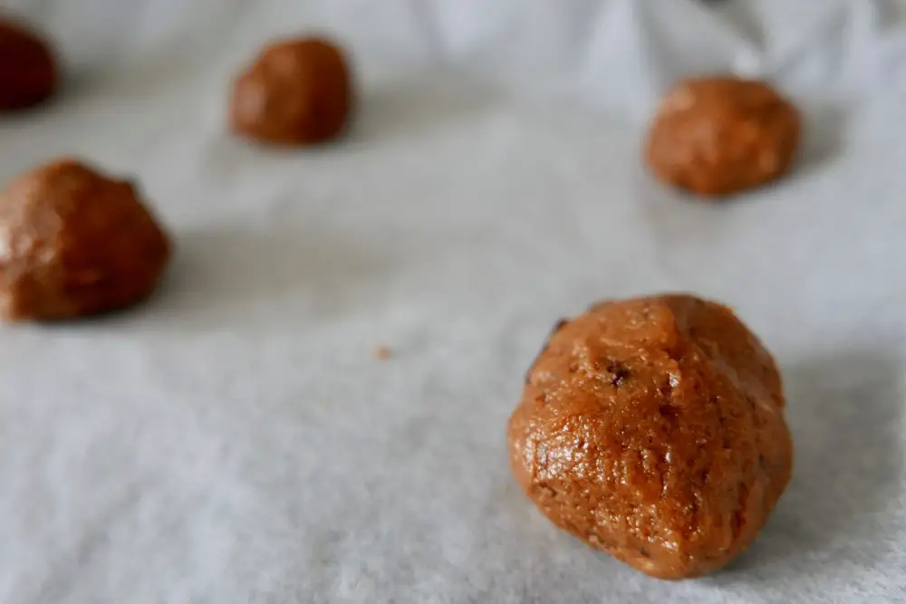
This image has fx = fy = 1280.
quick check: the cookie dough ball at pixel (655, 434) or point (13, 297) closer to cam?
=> The cookie dough ball at pixel (655, 434)
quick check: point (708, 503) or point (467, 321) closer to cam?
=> Point (708, 503)
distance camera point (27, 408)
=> Roughly 200 mm
